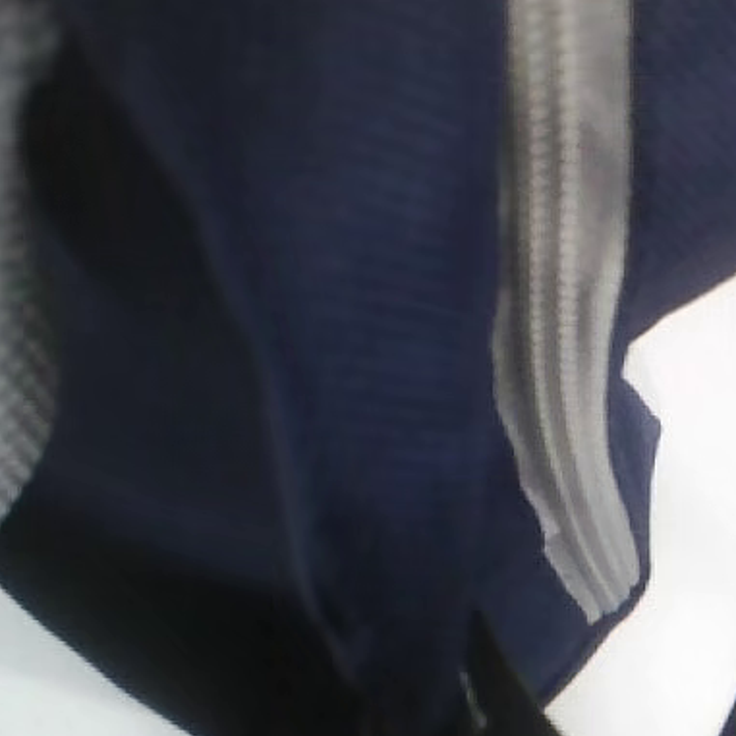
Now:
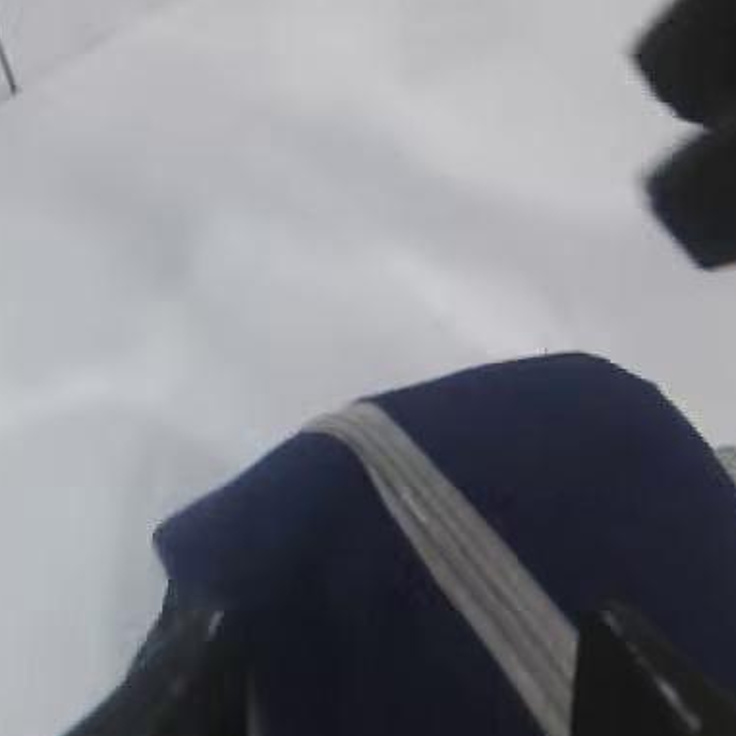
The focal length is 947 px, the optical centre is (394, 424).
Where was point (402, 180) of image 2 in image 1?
out of view
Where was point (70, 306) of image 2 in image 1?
out of view
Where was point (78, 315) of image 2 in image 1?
out of view
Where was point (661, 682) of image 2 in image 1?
on the gripper
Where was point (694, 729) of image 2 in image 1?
on the gripper
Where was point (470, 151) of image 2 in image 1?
out of view
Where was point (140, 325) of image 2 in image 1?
out of view
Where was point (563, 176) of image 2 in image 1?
out of view
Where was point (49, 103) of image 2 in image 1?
out of view
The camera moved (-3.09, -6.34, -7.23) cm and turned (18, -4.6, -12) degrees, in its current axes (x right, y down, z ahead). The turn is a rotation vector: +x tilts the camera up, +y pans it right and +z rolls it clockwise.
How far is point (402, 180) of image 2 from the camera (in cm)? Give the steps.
Same point in image 1: out of view, so can't triangulate
Depth: about 44.9 cm
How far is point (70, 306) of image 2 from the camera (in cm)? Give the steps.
Same point in image 1: out of view, so can't triangulate
Depth: about 40.4 cm
